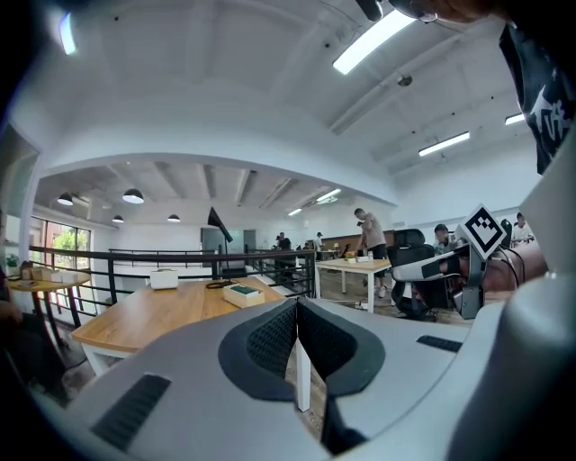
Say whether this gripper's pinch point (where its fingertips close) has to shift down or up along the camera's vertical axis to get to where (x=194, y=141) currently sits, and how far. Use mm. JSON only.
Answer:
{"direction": "up", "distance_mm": 1176}

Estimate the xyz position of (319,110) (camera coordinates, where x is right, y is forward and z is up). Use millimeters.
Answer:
(515, 2196, 2418)

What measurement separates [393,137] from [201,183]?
6.351m

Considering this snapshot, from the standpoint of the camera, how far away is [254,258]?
5.142ft

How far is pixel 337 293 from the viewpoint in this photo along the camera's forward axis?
2752 millimetres

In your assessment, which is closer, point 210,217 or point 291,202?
point 210,217

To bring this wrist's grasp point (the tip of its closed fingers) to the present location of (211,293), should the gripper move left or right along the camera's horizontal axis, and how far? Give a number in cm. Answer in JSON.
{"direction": "left", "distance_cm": 56.5}

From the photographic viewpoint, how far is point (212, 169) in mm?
4044

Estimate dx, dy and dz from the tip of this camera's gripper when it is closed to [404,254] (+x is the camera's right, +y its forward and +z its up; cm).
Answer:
(106.2, 98.8, -17.5)

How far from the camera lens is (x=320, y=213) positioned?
6.065 m

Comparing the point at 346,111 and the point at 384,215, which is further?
the point at 384,215

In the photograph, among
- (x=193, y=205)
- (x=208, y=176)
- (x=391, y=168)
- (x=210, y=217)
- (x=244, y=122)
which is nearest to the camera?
(x=210, y=217)

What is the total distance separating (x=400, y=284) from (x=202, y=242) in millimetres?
6983

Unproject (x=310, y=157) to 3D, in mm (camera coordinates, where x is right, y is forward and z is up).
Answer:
(284, 2155, 1254)

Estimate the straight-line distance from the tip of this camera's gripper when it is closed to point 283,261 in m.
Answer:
3.372

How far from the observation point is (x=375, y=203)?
4.363 metres

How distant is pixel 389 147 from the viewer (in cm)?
286.8

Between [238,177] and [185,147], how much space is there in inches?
141.78

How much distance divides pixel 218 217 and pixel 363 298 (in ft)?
8.789

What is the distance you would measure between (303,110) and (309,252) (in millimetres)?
2744

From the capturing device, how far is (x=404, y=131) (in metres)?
2.264

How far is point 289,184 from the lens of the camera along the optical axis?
4810 mm

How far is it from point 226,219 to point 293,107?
524.6 cm

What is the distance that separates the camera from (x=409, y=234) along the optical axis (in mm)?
1078

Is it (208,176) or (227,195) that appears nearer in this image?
(208,176)

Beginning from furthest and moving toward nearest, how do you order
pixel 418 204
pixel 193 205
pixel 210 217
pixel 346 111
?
pixel 193 205, pixel 418 204, pixel 346 111, pixel 210 217

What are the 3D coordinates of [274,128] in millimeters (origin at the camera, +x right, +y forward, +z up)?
(-301, 1926, 1681)
